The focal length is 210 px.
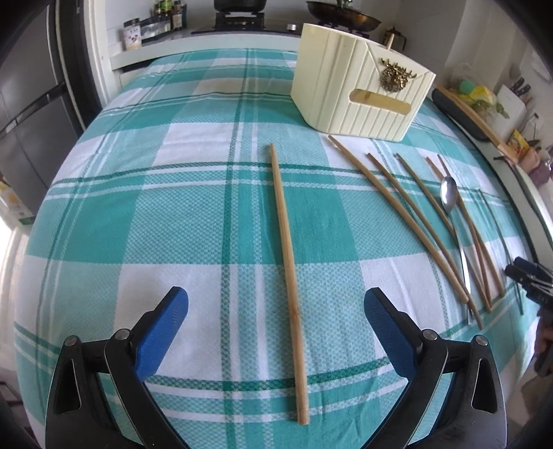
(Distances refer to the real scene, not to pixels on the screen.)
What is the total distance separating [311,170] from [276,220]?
6.8 cm

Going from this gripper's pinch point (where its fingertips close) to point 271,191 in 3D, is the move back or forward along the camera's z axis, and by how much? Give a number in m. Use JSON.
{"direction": "forward", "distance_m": 0.045}

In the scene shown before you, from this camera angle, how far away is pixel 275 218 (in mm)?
162

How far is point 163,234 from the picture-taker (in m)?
0.143

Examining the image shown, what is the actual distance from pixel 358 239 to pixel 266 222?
2.94 inches

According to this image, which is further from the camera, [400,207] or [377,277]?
[400,207]

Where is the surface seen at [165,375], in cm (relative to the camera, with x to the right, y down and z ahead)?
(-6.5, 8.8, 9.3)

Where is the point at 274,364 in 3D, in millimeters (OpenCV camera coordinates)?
(0, 80, 108)

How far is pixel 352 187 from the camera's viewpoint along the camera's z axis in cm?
19.2

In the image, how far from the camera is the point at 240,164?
0.188m

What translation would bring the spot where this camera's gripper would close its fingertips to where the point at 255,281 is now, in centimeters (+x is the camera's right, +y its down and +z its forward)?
(-1.2, -0.1, 0.4)

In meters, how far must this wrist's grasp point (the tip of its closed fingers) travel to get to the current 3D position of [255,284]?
0.012

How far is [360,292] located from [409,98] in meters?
0.238

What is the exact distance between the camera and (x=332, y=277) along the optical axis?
0.142 metres

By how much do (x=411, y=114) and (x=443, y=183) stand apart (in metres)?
0.101

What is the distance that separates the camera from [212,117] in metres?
0.228

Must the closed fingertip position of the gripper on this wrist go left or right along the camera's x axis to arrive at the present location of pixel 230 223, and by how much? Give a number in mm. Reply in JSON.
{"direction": "left", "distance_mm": 32}

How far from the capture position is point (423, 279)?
14.7 cm

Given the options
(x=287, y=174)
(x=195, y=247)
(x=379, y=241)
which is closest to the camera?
(x=195, y=247)

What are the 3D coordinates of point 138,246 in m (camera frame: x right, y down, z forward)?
(-0.101, 0.013, 0.135)

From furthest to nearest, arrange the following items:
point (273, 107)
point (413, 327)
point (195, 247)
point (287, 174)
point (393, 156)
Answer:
point (273, 107) > point (393, 156) > point (287, 174) > point (195, 247) > point (413, 327)

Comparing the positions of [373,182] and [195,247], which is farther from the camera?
[373,182]

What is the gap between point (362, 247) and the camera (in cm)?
15.8

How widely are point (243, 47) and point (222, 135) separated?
1.539ft

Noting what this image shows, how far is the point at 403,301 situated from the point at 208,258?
149 millimetres

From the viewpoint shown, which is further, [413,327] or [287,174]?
[287,174]

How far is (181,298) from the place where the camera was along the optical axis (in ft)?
0.337
